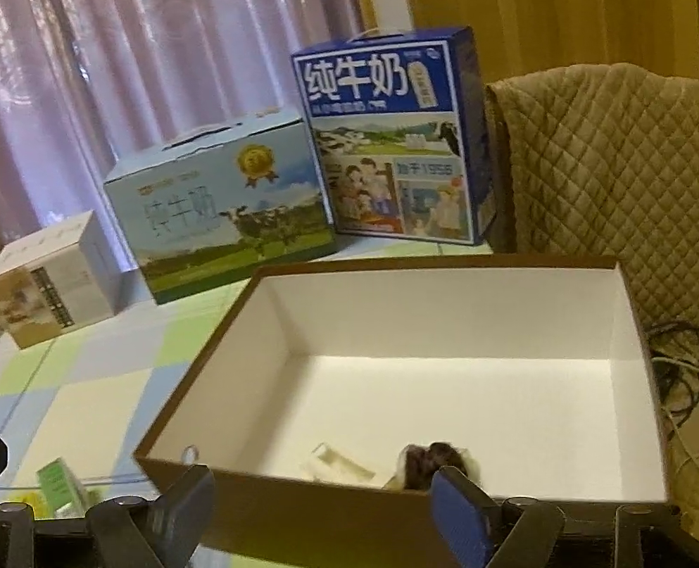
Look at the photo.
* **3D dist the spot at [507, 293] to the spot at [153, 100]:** 139 centimetres.
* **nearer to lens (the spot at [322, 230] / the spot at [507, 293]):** The spot at [507, 293].
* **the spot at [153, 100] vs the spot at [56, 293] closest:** The spot at [56, 293].
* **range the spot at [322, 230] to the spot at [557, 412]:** 41 centimetres.
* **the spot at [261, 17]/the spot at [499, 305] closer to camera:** The spot at [499, 305].
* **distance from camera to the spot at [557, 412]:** 43 centimetres.
